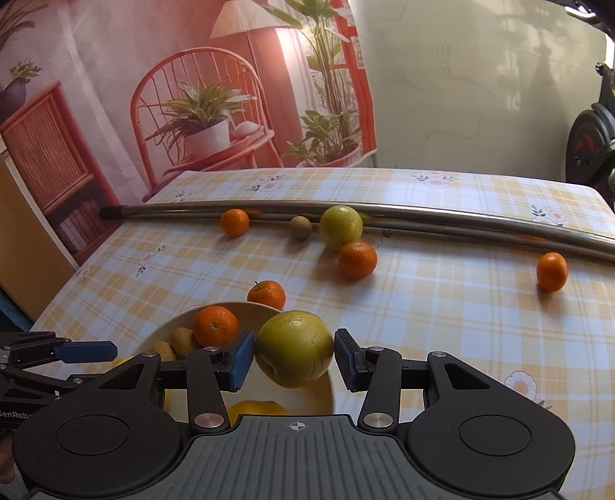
the spot at pixel (294,147) camera depth	37 inches
the spot at pixel (300,23) camera depth	27 inches
the spot at pixel (273,190) camera depth	18 inches
the spot at pixel (386,310) camera depth	9 inches
the spot at pixel (115,139) camera depth	23 inches
